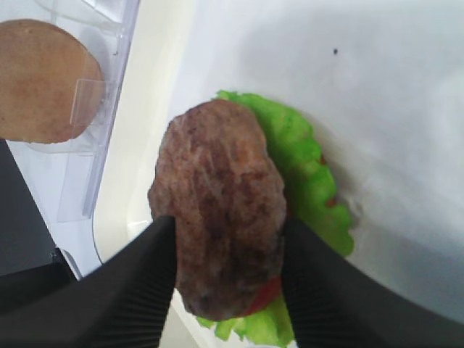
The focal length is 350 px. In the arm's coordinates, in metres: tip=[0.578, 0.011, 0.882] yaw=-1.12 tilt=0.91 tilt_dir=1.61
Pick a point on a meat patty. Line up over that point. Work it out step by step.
Meat patty: at (222, 235)
Spot straight below the gripper: (232, 235)
Offset right in the image ≈ 0.007 m (measured in the arm's xy plane; from this camera angle, the point appears left of the landing spot)
Offset up in the image ≈ 0.003 m
Image right, in the arm's axes = (cos(yaw), sin(yaw)) = (cos(-1.12), sin(-1.12)) = (0.436, -0.900)
Image up, in the arm's axes = (-sin(yaw), cos(yaw)) = (0.900, 0.436)
Move = offset right * image right + offset up * image up = 0.007 * (0.436, -0.900) + 0.003 * (0.900, 0.436) = (0.006, -0.005) m
Target = tip + move = (0.578, 0.011) + (0.006, -0.005) = (0.584, 0.006) m
Distance to move = sqrt(0.006^2 + (-0.005)^2) = 0.008 m
Lined up before moving (within 0.02 m)? 0.008 < 0.02, so yes
